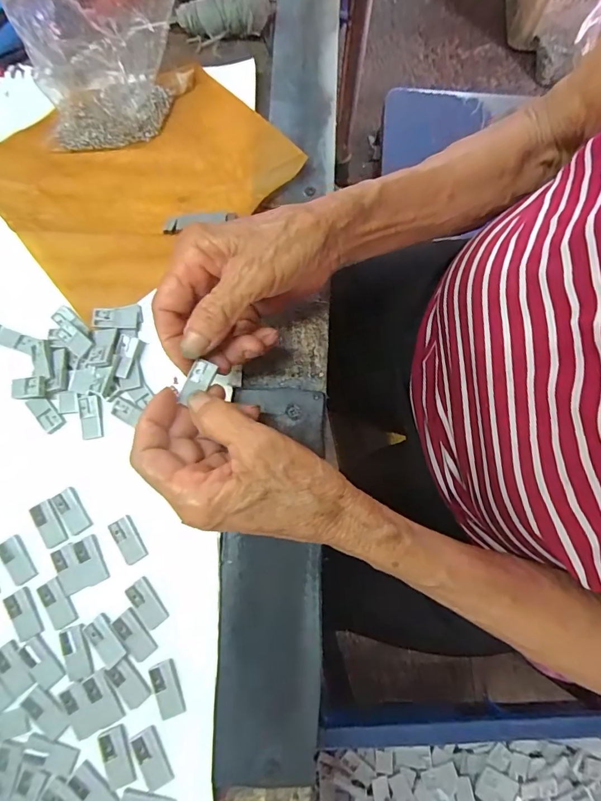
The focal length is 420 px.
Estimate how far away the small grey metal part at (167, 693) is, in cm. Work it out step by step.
Edges: (159, 663), (175, 716)
Physical size ≈ 3.1 cm
Size in the image = √((175 - 159)² + (716 - 663)²) = 55 px
Depth = focal length × physical size / size in the image = 420 × 3.1 / 55 = 23.7 cm
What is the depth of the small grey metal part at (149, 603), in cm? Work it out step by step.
Edges: (134, 583), (159, 624)
Physical size ≈ 2.9 cm
Size in the image = √((159 - 134)² + (624 - 583)²) = 48 px
Depth = focal length × physical size / size in the image = 420 × 2.9 / 48 = 25.4 cm
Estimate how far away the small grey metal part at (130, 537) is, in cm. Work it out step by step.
Edges: (117, 520), (139, 560)
Physical size ≈ 2.8 cm
Size in the image = √((139 - 117)² + (560 - 520)²) = 46 px
Depth = focal length × physical size / size in the image = 420 × 2.8 / 46 = 25.6 cm
